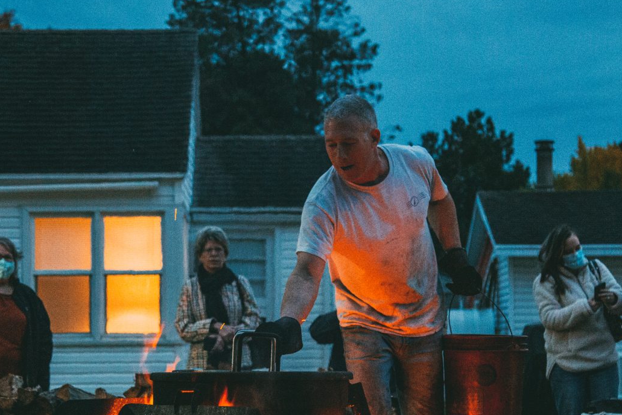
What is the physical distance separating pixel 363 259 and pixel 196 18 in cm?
3679

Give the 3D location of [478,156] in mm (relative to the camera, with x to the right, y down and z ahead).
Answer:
(6207, -1877, 40313)

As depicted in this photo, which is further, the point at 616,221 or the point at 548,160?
the point at 548,160

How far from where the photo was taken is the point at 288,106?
36411 mm

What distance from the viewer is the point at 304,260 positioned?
13.1 ft

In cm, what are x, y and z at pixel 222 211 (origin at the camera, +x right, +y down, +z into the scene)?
(-123, 5, 1483)

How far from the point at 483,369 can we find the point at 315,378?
99cm

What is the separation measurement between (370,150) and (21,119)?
422 inches

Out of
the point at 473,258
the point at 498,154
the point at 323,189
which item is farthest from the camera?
the point at 498,154

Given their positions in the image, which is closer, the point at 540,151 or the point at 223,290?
the point at 223,290

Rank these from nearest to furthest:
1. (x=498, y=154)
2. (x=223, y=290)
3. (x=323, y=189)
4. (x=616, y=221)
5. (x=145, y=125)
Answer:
(x=323, y=189) → (x=223, y=290) → (x=145, y=125) → (x=616, y=221) → (x=498, y=154)

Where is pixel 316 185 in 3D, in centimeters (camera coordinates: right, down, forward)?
(2, -8, 404)

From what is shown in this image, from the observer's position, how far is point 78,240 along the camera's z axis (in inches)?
527

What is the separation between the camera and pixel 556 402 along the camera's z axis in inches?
280

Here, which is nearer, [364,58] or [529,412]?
[529,412]

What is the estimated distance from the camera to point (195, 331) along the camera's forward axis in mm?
7147

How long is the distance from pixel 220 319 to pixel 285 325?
12.7ft

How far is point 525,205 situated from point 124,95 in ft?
36.8

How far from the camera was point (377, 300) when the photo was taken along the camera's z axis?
432 centimetres

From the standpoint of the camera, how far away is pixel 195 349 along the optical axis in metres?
7.35

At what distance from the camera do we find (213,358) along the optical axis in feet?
23.4

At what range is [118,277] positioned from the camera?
13.3 meters

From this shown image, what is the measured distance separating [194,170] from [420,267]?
1229 centimetres
